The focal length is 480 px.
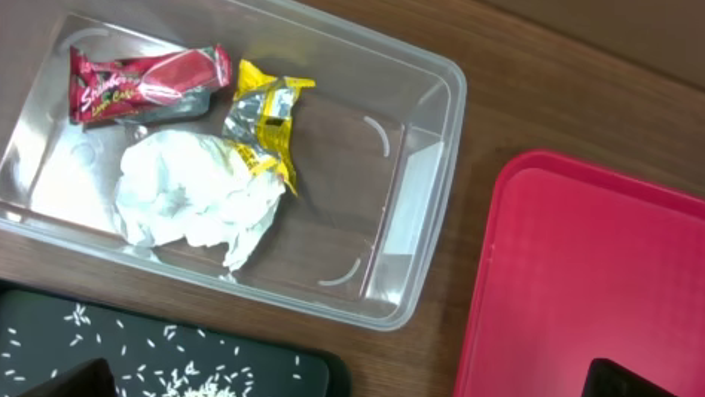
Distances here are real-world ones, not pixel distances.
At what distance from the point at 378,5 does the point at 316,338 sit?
294mm

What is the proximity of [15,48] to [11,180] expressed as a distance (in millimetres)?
97

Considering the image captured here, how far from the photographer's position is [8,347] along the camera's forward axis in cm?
33.6

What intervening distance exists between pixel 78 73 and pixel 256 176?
0.15m

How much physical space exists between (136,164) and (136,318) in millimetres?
114

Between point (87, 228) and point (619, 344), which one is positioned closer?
point (87, 228)

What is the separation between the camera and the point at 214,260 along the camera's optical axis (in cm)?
37.2

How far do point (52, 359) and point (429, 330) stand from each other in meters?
0.28

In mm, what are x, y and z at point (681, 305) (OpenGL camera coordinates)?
(307, -100, -442)

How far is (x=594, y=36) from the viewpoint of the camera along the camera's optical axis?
18.03 inches

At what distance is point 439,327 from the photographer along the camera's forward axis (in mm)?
397

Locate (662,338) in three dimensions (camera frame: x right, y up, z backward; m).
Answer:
(0.283, -0.128, -0.433)

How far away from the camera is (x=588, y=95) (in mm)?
461

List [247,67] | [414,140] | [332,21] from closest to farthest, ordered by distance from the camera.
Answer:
[332,21] → [247,67] → [414,140]

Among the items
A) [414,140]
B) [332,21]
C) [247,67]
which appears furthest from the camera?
[414,140]

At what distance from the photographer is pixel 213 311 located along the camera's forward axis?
368 mm

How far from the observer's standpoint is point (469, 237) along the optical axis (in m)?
0.41

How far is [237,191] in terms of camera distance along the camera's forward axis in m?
0.35

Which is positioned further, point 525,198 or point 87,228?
point 525,198

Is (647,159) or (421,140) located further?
(647,159)

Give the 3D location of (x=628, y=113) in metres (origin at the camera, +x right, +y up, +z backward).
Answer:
(0.267, 0.082, -0.466)

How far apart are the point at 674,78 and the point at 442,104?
301 mm

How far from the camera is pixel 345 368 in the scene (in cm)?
37.7
